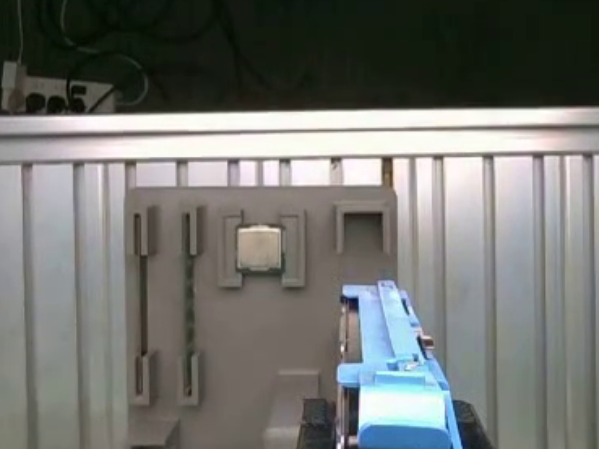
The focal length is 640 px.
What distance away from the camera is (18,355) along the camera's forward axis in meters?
0.526

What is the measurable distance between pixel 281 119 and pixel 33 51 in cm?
104.9

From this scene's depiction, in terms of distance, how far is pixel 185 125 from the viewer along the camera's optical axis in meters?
0.503

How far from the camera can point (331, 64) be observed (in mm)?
1311

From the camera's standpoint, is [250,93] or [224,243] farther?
[250,93]

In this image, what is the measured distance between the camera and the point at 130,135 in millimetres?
507

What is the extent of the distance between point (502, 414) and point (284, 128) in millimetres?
283

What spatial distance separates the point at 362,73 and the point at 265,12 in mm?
238

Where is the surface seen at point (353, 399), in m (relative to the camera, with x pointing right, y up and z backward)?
(0.012, -0.039, -0.146)

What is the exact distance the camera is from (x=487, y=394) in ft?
1.658

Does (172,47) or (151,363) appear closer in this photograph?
(151,363)

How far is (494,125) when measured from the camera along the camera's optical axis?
490mm

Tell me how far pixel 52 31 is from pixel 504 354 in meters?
1.192

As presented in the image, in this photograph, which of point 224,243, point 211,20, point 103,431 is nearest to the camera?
point 224,243

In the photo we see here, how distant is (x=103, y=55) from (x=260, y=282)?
3.301 feet

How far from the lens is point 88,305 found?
0.520 m

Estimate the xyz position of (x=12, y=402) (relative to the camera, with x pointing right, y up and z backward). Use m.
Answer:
(-0.223, -0.138, -0.529)

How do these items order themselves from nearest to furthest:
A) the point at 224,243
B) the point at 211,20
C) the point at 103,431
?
the point at 224,243, the point at 103,431, the point at 211,20

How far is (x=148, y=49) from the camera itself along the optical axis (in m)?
1.336

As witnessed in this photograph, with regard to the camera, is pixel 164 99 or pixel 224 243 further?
pixel 164 99

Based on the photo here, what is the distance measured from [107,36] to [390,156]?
3.350 ft

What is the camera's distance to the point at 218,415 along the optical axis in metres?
0.510

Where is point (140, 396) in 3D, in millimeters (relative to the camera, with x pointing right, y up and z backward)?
(-116, -126, -493)
